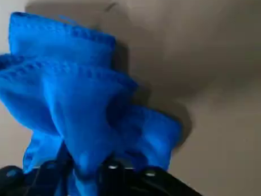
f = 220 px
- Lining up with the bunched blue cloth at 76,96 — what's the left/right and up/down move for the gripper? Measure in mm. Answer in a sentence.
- That's 3 millimetres to the left and 46 millimetres up.
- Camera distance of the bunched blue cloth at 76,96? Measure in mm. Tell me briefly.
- 109 millimetres.
